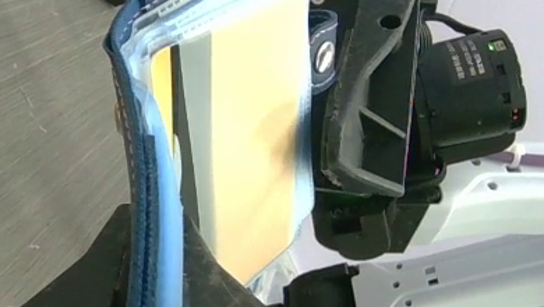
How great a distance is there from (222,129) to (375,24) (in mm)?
100

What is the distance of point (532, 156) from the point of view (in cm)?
41.1

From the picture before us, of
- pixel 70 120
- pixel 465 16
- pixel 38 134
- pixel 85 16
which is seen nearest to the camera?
pixel 38 134

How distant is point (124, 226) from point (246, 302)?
44 millimetres

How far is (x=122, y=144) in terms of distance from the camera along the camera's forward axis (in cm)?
54.2

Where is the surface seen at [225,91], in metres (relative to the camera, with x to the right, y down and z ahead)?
(-0.012, -0.016, 0.153)

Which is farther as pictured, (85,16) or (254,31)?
(85,16)

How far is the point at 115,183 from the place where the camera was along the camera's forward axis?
0.51 meters

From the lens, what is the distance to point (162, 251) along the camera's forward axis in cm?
8.7

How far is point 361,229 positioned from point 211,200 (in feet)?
0.73

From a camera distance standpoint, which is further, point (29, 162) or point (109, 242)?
point (29, 162)

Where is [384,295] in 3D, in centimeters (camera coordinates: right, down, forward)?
(9.2, 12.0, 53.8)

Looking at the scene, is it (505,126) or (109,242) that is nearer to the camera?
(109,242)

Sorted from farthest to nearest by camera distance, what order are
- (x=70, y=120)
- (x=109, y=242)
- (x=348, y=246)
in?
1. (x=70, y=120)
2. (x=348, y=246)
3. (x=109, y=242)

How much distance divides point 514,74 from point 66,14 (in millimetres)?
365

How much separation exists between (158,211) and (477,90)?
0.27 m

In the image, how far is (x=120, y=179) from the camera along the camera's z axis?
0.52 m

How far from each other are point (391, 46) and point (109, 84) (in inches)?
15.00

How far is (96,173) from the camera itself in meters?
0.48

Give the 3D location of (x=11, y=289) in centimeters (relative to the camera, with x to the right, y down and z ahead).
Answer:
(-15.9, 8.4, 34.8)

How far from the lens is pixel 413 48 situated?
24.9 cm

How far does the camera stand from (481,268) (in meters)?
0.52

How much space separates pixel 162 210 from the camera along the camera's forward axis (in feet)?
0.30
